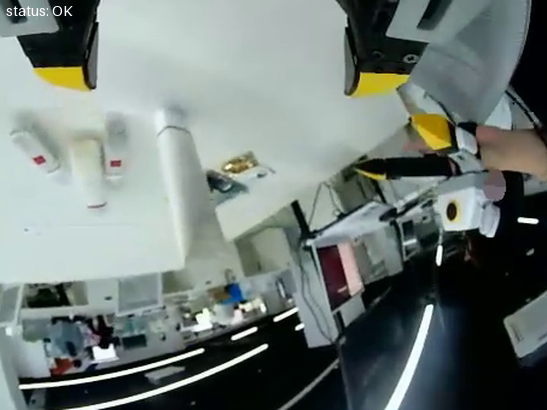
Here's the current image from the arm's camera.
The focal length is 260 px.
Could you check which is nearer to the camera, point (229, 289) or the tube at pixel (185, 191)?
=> Of the two, point (229, 289) and the tube at pixel (185, 191), the one nearest the camera is the tube at pixel (185, 191).
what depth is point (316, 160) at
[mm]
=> From the lens, point (316, 160) is about 571 millimetres away.
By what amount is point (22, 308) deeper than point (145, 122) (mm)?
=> The distance from the camera to point (22, 308) exceeds that to point (145, 122) by 969 millimetres.
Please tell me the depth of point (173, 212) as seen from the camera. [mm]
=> Point (173, 212) appears at a camera distance of 227 millimetres.
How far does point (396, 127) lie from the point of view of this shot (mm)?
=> The depth of point (396, 127) is 571 millimetres.
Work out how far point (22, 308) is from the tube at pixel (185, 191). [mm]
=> Point (22, 308) and the tube at pixel (185, 191) are 2433 millimetres apart.
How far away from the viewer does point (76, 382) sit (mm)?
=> Looking through the camera, point (76, 382) is about 3357 millimetres away.
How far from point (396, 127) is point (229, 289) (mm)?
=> The 3D distance between point (229, 289) and point (396, 127) comes to 2965 millimetres.
